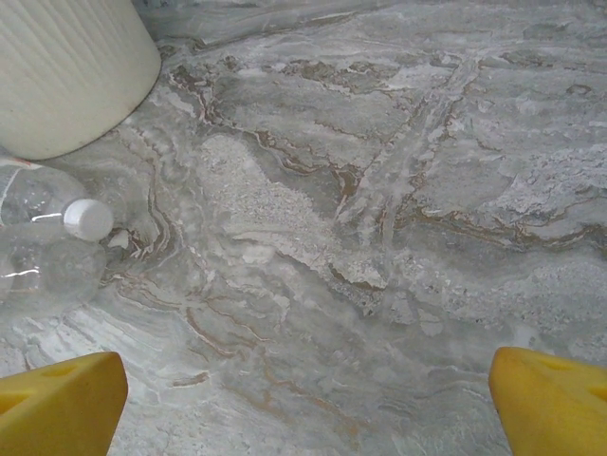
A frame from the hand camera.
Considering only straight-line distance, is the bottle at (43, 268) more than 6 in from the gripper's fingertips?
Yes.
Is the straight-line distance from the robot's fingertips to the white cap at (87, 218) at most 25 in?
Yes.
